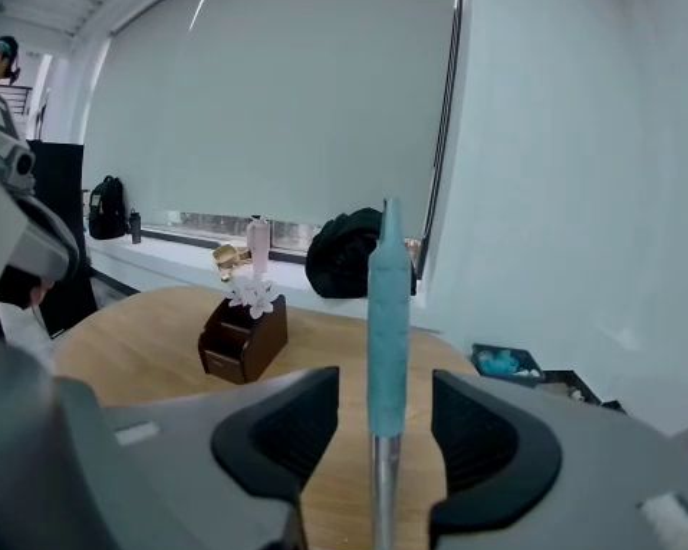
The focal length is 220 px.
Query: Which is at a greater distance from the camera, the broom near x=388, y=319 or the point at x=410, y=85?
Result: The point at x=410, y=85
Query: Depth estimate for the point at x=543, y=241, please. Use millimeters.
Result: 610 millimetres
Query: The point at x=491, y=121 is how far from the camera? Use millimeters.
Result: 545 millimetres
